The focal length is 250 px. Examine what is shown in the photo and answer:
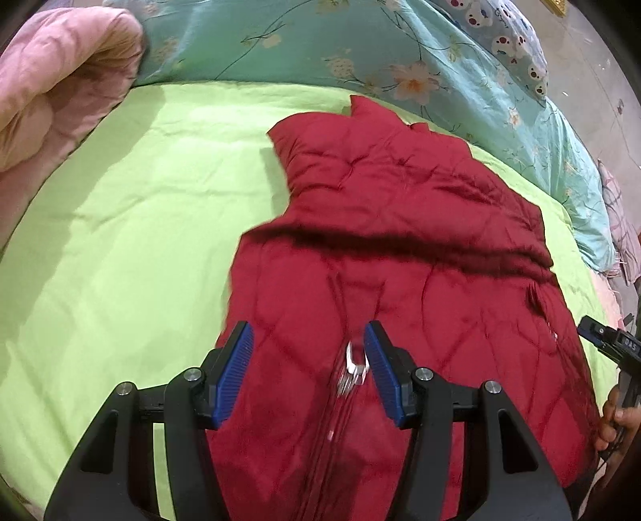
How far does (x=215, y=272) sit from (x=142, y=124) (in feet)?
1.062

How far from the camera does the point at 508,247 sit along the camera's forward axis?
0.220 m

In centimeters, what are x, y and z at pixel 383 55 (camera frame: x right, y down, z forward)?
(14.3, -39.0, 32.9)

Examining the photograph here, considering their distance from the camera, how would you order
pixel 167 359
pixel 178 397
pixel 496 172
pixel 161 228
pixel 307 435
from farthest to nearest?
1. pixel 496 172
2. pixel 161 228
3. pixel 167 359
4. pixel 307 435
5. pixel 178 397

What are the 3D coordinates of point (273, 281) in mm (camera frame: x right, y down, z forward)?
(-26, 14, 177)

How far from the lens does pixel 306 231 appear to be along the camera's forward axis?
196mm

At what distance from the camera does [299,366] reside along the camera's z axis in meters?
0.146

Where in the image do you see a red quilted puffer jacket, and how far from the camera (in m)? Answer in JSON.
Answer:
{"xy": [400, 249], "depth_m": 0.208}

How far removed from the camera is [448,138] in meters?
0.369

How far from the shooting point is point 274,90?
376 mm

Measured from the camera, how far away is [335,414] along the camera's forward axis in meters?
0.133

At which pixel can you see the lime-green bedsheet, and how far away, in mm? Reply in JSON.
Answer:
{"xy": [132, 224], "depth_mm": 208}

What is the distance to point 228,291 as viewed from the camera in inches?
7.73

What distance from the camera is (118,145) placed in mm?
269

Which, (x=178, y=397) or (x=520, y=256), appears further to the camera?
(x=520, y=256)

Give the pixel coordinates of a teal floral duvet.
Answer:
[320,43]

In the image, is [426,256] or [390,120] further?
[390,120]

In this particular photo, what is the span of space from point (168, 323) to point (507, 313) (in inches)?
13.17

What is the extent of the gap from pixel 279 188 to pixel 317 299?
16.2 centimetres

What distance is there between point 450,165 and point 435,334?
0.195 m

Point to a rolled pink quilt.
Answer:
(52,88)
